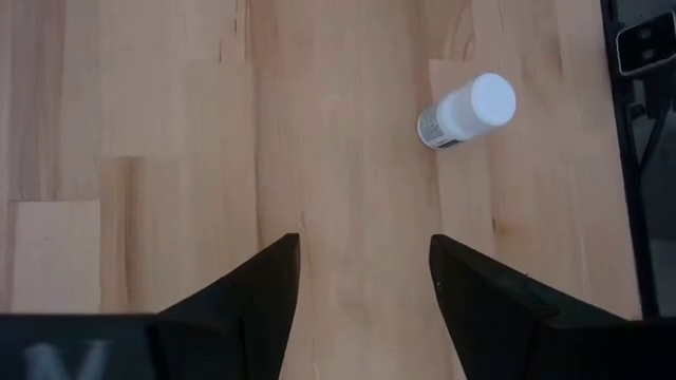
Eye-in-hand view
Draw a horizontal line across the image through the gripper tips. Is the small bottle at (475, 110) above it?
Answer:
Yes.
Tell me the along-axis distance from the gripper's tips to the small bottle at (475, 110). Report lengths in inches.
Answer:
Approx. 5 in.
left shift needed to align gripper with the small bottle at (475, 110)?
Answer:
No.
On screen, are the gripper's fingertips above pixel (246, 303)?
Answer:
Yes.
